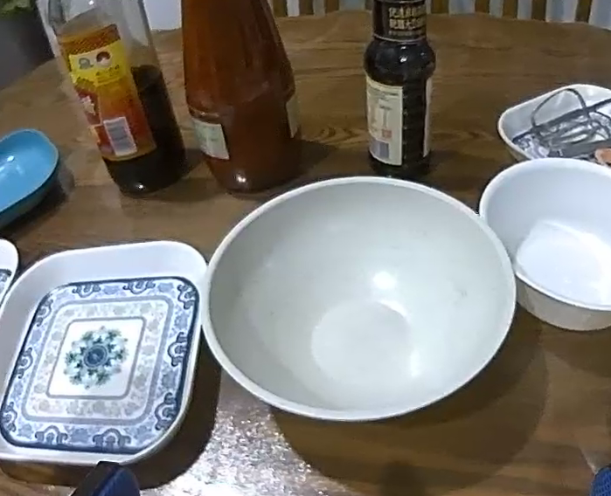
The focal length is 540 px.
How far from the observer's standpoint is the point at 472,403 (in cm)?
25.0

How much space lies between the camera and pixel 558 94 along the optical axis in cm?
39.7

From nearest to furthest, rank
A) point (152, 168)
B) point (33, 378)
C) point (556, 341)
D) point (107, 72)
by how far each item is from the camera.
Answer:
point (556, 341), point (33, 378), point (107, 72), point (152, 168)

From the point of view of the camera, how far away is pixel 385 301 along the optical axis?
29.3 centimetres

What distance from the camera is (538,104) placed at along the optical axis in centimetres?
40.2

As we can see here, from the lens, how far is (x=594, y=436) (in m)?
0.225

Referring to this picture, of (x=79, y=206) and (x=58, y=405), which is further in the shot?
(x=79, y=206)

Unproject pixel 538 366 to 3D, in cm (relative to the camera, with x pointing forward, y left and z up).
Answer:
(25.8, -12.2, -6.1)

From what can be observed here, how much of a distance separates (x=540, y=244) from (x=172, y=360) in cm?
22.8

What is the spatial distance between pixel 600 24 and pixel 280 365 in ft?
4.809

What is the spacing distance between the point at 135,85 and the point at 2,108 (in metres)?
0.380

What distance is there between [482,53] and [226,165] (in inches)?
12.43

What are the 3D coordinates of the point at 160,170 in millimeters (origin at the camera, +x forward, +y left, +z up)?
(397, 110, 60)

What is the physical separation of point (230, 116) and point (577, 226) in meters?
0.230

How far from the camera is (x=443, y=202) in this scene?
0.894 feet

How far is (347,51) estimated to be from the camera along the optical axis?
54.5 centimetres

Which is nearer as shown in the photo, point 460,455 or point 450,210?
point 460,455

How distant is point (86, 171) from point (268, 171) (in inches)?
7.31

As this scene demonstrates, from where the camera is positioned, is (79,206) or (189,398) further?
(79,206)

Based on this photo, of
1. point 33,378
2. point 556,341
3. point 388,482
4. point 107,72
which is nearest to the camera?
point 388,482

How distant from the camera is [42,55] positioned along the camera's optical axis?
143.9 cm

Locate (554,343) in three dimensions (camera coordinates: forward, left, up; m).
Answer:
(0.266, -0.134, -0.050)

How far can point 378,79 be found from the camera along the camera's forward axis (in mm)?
323
